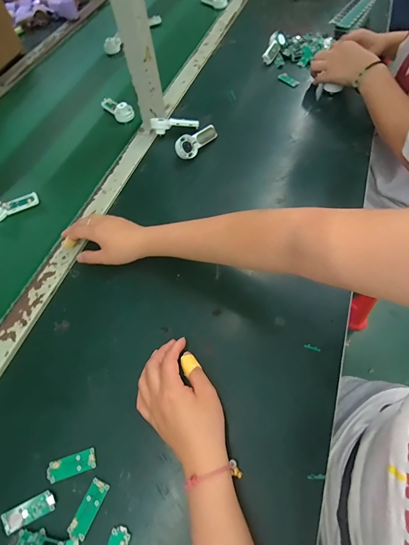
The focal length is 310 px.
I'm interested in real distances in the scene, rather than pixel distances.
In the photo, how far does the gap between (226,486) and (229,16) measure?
108.6 centimetres

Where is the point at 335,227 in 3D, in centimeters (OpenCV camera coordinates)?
(11.8, -4.1, 27.7)

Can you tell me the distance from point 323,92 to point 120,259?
0.56 metres

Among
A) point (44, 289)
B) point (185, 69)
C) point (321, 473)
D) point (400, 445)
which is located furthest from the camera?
point (185, 69)

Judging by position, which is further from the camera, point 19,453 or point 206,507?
point 19,453

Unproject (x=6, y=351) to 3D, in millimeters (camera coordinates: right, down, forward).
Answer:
(-262, 105, 406)

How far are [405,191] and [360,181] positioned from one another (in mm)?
158

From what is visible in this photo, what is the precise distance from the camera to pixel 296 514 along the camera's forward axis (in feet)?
0.99

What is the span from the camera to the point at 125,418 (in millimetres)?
354

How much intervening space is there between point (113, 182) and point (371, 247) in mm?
440

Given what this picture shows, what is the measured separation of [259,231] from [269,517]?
0.28 metres

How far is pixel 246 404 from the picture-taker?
365 millimetres

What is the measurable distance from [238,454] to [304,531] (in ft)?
0.28

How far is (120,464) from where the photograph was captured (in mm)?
333

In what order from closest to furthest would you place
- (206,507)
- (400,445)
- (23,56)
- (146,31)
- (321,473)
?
1. (400,445)
2. (206,507)
3. (321,473)
4. (146,31)
5. (23,56)

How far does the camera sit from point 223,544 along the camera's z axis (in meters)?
0.26

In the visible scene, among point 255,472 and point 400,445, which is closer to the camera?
point 400,445

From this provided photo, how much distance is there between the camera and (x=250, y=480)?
318mm

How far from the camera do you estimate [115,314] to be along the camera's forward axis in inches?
16.51

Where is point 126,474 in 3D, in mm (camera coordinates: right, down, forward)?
(-84, 216, 328)

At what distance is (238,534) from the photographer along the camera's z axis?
269 millimetres

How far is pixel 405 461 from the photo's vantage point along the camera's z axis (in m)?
0.21

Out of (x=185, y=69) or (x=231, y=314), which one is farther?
(x=185, y=69)
